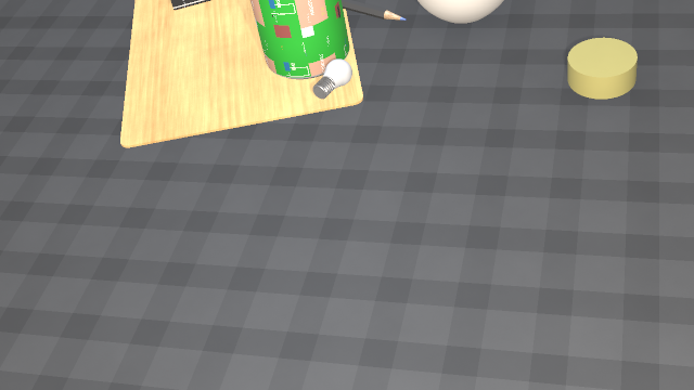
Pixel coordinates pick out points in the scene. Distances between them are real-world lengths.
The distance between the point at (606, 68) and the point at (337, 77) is 21.2 cm.
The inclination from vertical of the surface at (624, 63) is 90 degrees.
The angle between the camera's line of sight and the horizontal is 43 degrees.
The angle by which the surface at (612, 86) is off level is 90 degrees.
